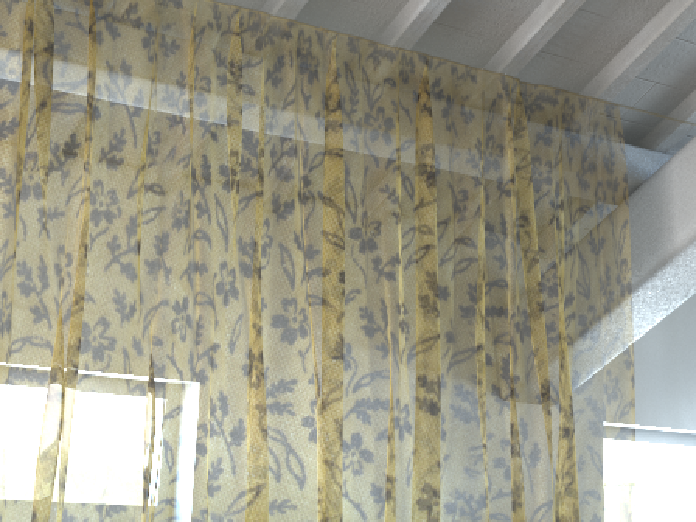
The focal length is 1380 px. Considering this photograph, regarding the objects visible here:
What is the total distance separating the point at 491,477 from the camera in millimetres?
9529

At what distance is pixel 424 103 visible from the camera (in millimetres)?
14608

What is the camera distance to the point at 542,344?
13.9m

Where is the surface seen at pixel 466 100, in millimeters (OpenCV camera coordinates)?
(842, -1140, 9733)

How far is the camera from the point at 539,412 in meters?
9.55

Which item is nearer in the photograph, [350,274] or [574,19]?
[574,19]

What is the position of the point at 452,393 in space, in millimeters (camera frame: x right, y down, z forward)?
(714, 900, 9572)

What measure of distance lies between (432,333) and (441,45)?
9.69m

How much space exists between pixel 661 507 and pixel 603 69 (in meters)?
2.13

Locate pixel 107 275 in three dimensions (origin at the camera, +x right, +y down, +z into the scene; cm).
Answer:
(-160, 10, 917)

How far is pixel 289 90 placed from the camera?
934 cm

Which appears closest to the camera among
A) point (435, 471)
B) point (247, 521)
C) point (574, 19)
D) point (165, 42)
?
point (574, 19)

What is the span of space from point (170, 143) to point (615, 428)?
3.75m

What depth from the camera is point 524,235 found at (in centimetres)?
1461

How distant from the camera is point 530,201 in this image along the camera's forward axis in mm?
14649

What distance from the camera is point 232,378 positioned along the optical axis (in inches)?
360

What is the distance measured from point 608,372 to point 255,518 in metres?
4.36

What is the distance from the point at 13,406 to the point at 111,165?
1.73m

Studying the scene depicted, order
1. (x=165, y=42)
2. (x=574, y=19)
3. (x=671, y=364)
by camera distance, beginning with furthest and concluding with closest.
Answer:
(x=165, y=42) → (x=671, y=364) → (x=574, y=19)

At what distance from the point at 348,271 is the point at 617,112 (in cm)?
233

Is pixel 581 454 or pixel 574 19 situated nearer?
pixel 574 19

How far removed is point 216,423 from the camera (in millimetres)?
8963

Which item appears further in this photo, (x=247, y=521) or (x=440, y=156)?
(x=247, y=521)
